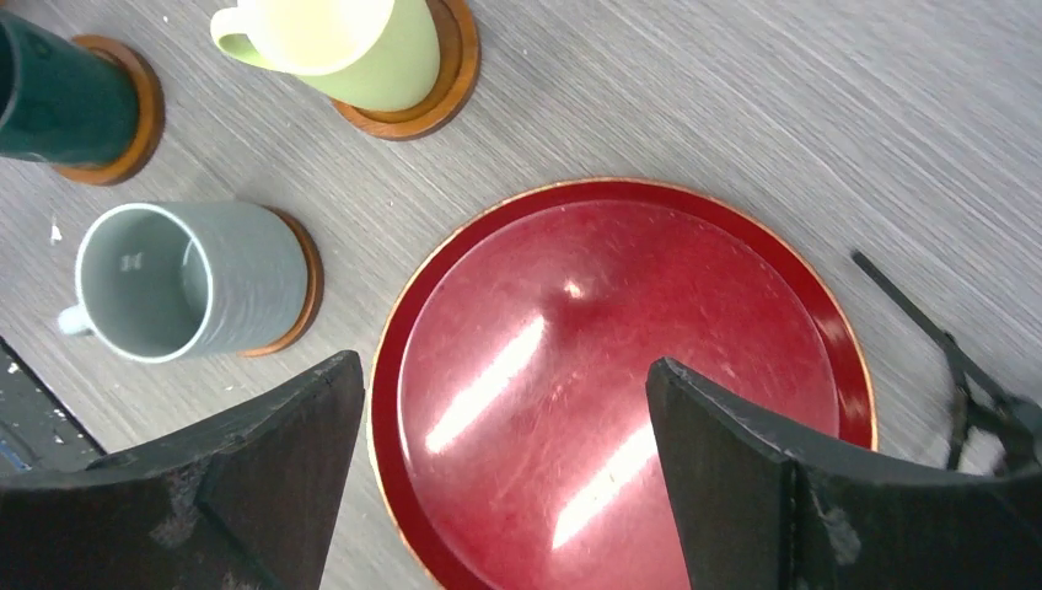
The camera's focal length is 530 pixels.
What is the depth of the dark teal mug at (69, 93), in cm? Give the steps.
Actual size ≈ 7.9 cm
Edges: (69, 42), (69, 165)
Size in pixels = 165 − 42 = 123 px
Depth = focal length × actual size / size in pixels = 530 × 7.9 / 123 = 34.0 cm
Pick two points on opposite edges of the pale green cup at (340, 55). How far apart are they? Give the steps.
Actual size ≈ 11.9 cm
Edges: (227, 55), (439, 55)
Size in pixels = 439 − 227 = 212 px
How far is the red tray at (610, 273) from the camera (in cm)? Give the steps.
Actual size ≈ 30.4 cm
Edges: (404, 536), (789, 247)
Size in pixels = √((789 − 404)² + (536 − 247)²) = 481 px
Depth = focal length × actual size / size in pixels = 530 × 30.4 / 481 = 33.5 cm
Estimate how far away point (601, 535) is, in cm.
34.8
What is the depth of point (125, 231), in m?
0.307
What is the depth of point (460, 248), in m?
0.348
